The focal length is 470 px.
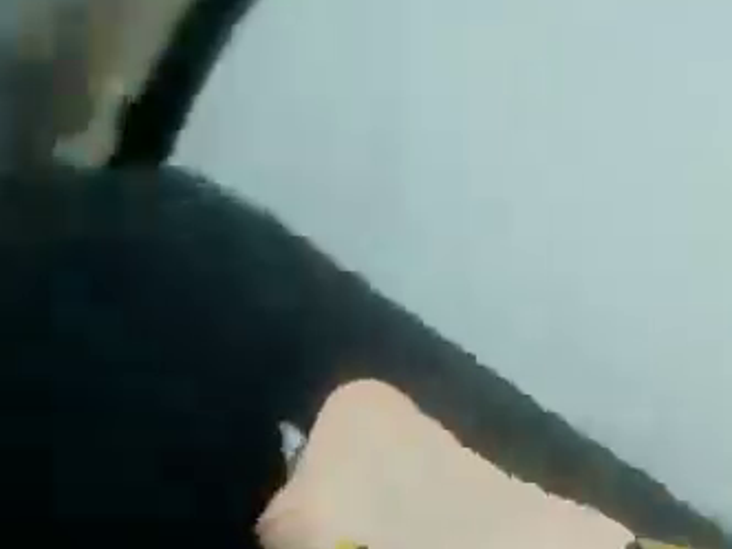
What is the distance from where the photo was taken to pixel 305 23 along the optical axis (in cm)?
49.9

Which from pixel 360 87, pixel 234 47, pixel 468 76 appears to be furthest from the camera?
pixel 234 47

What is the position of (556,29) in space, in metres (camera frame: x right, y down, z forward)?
(0.155, -0.230, 0.359)

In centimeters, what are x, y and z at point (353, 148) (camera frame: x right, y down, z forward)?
(-1.6, -12.7, 46.4)

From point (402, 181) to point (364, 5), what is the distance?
217mm

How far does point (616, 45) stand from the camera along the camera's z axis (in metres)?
0.33

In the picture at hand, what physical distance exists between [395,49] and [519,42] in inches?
4.92

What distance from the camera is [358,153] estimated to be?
0.46 metres

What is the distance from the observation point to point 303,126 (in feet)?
1.63

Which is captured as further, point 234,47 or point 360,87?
point 234,47

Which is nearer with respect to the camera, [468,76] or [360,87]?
[468,76]

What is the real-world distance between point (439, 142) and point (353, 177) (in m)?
0.09

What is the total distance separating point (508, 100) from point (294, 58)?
262 mm

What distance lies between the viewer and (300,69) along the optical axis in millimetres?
500

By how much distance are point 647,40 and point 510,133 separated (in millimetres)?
153

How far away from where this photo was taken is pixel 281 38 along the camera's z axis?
1.701ft

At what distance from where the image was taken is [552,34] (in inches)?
14.23

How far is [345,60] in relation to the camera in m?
0.47

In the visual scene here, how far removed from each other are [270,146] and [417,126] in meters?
0.18

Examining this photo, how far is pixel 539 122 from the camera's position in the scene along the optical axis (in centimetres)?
37.1

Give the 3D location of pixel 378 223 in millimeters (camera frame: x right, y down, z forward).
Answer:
(11, -48, 444)

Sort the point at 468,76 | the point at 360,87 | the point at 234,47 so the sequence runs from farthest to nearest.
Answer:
1. the point at 234,47
2. the point at 360,87
3. the point at 468,76
